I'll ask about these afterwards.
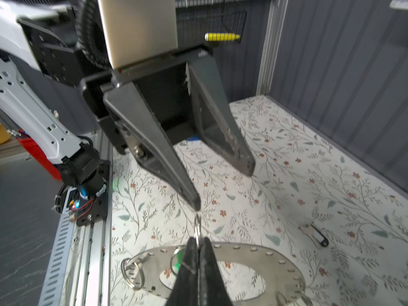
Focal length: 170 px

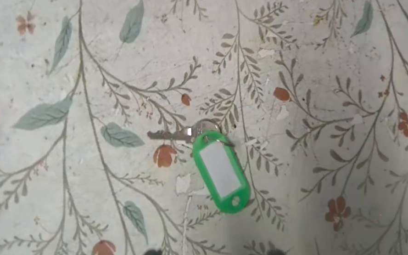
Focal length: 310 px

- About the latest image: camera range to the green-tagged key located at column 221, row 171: 183 mm
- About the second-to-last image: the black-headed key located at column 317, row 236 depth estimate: 387 mm
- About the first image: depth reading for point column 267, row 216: 425 mm
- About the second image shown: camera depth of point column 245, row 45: 186 mm
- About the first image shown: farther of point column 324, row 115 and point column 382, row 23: Point column 324, row 115
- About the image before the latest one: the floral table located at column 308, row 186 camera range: 478 mm
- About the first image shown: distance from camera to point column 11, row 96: 303 mm
